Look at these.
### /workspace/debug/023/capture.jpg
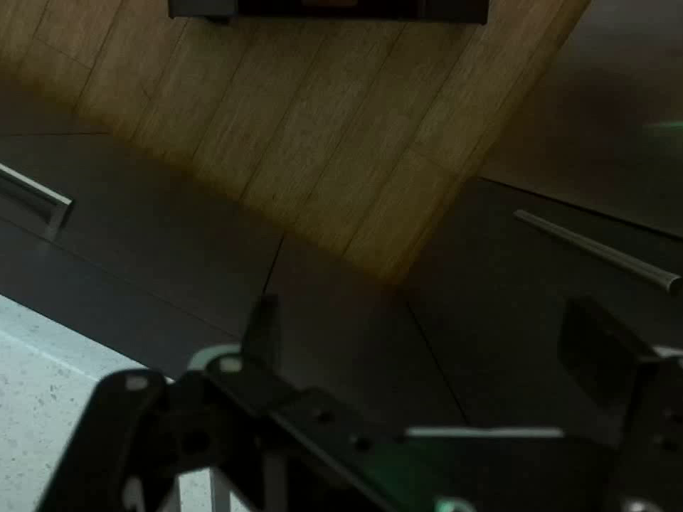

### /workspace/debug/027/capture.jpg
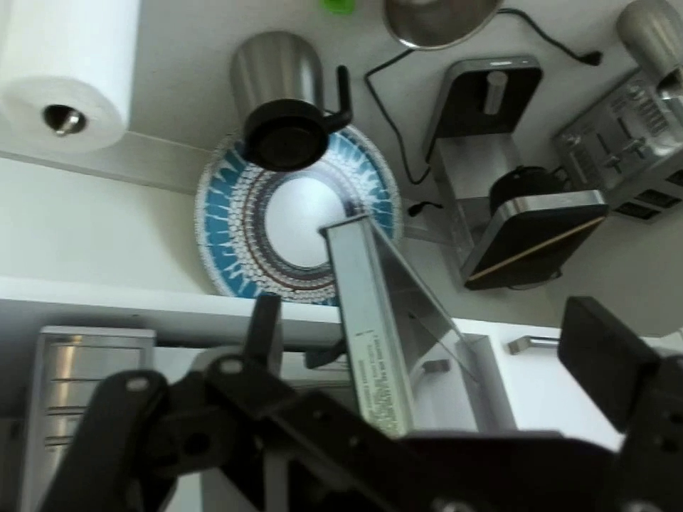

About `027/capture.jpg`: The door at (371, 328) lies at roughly 30.8 centimetres from the camera.
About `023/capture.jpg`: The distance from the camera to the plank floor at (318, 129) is 124.2 centimetres.
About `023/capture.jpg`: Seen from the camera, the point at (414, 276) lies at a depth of 125.2 centimetres.
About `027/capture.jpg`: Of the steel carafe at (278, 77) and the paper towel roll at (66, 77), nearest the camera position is the paper towel roll.
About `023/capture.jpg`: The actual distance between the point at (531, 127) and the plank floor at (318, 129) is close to 47.3 centimetres.
